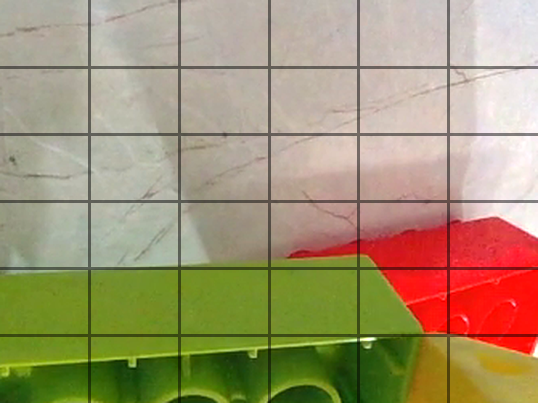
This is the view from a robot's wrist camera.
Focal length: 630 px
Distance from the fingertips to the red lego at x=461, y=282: 0.062 m.
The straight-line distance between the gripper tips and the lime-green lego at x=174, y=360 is 0.009 m.
